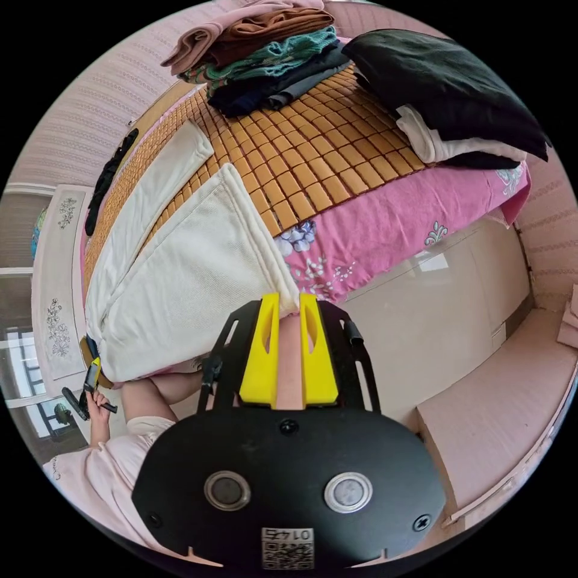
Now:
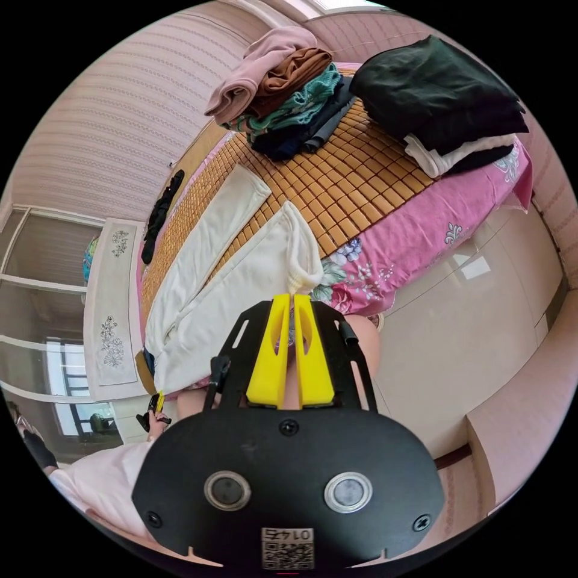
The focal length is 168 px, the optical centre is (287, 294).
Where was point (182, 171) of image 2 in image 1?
[136, 130]
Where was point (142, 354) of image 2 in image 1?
[85, 341]
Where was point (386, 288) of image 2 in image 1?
[341, 290]
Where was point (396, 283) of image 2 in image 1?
[354, 285]
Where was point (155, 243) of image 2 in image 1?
[98, 212]
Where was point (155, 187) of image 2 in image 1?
[109, 148]
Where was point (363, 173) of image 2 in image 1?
[335, 139]
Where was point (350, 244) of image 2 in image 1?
[300, 227]
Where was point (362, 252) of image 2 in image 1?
[315, 241]
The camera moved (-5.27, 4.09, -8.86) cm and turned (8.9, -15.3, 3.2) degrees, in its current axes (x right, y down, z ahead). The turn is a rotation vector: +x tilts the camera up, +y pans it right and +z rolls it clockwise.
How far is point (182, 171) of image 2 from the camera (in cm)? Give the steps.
Same point in image 1: (136, 130)
Lens distortion: too large to triangulate
Depth by eye ~ 113.3 cm
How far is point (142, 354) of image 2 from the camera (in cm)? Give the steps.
Same point in image 1: (85, 341)
Lens distortion: too large to triangulate
Depth by eye ~ 101.9 cm
